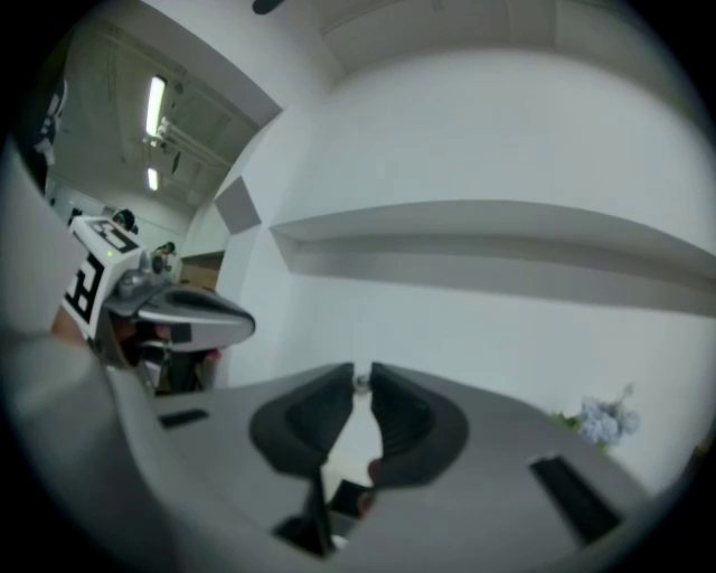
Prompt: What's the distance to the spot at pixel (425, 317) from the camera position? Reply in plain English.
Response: Maybe 41.5 cm.

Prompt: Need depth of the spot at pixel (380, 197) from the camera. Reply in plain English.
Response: Looks like 36.1 cm.

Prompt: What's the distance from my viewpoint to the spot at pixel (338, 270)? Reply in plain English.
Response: It's about 58.3 cm away.

